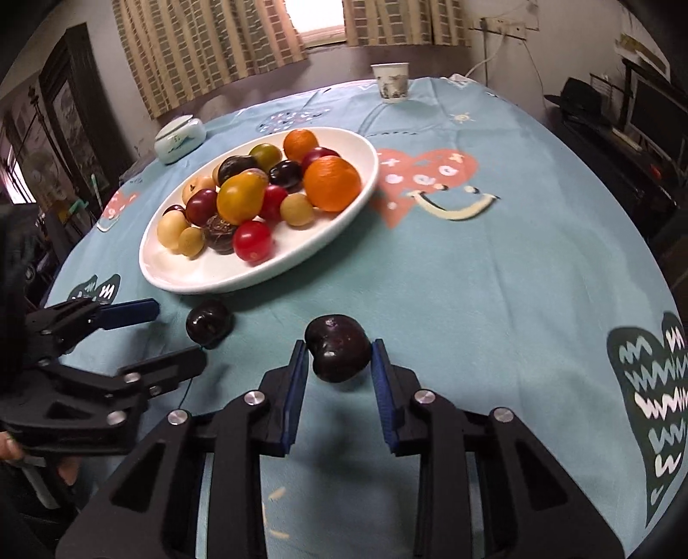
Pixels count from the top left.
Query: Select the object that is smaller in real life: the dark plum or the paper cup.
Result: dark plum
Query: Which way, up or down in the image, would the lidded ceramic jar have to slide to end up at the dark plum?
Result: down
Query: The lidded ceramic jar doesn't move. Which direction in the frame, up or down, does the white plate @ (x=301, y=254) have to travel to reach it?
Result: up
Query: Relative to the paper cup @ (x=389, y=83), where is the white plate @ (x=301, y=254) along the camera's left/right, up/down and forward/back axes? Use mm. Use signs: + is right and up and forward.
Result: -115, -350, -222
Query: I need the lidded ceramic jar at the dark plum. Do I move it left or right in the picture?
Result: right
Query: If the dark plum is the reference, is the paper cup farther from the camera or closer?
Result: farther
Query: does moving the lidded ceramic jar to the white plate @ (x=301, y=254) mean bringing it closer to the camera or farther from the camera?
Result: closer
